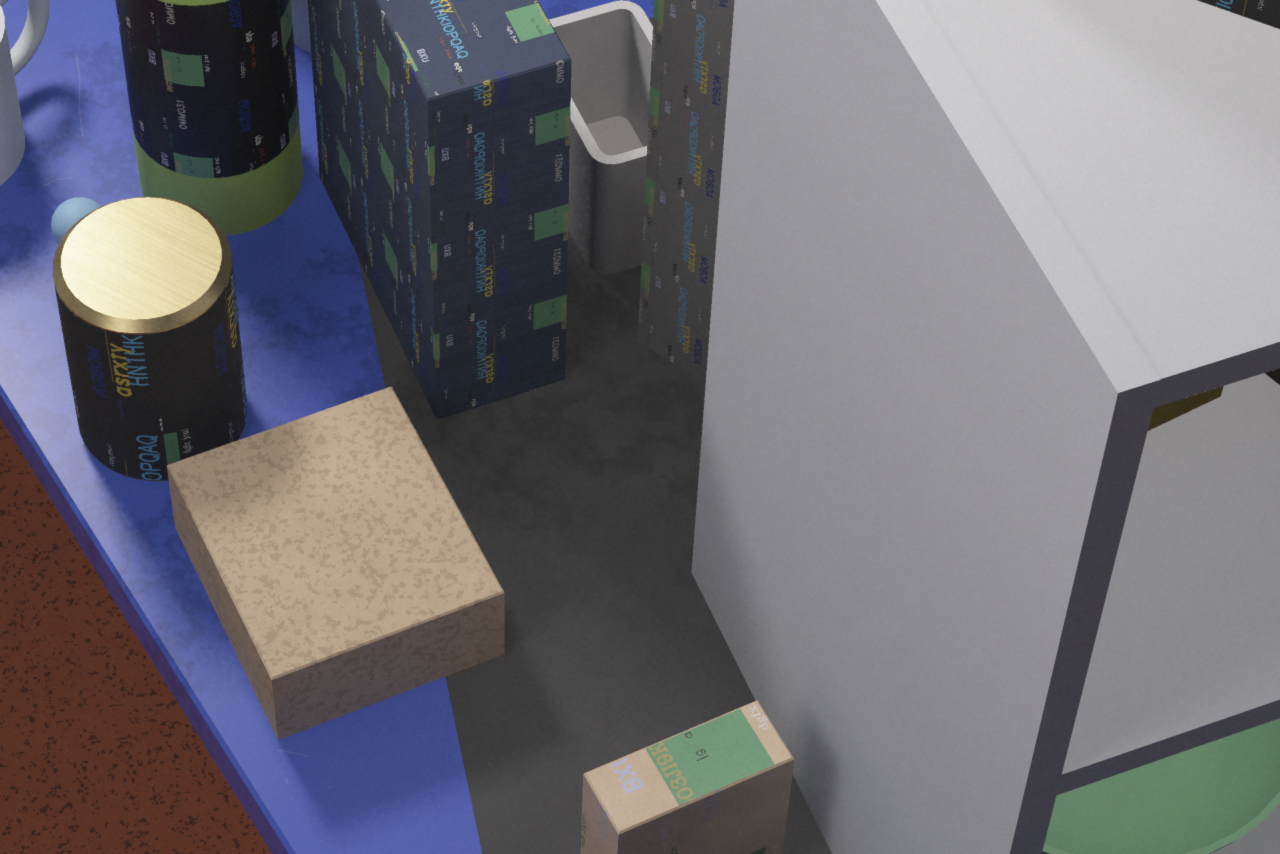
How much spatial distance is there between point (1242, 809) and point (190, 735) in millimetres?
1043

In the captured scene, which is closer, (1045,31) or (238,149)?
(1045,31)

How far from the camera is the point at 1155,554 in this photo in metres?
1.165

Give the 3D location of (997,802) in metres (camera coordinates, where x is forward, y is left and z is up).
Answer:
(1.136, -0.122, -0.128)

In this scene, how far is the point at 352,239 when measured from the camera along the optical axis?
1.530 meters

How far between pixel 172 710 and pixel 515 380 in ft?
2.697

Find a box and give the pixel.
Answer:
[452,182]

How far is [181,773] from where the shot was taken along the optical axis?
2198mm

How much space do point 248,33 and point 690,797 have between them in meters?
0.404

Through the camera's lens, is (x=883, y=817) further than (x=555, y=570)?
No

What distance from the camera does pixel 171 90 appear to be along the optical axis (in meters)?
1.462

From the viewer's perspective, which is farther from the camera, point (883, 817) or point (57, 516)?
point (57, 516)

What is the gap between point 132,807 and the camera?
85.87 inches

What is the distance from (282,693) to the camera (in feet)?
4.418

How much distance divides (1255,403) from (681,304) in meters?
0.330

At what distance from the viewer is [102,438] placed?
1.432 m

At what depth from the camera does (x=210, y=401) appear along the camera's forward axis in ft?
4.653

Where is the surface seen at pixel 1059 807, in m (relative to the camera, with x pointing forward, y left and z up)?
(1.344, -0.169, -0.153)
